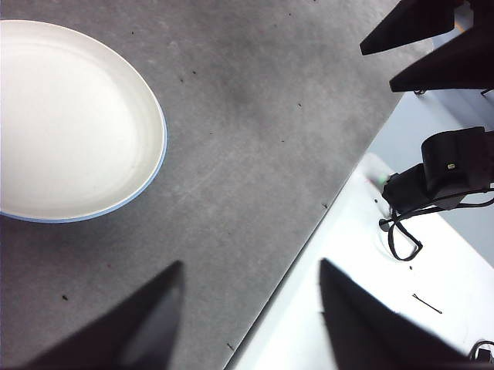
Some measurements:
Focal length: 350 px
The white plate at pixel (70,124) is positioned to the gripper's left.
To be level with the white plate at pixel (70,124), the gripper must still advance 8.0 inches.
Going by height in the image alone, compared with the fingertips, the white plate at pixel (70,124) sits higher.
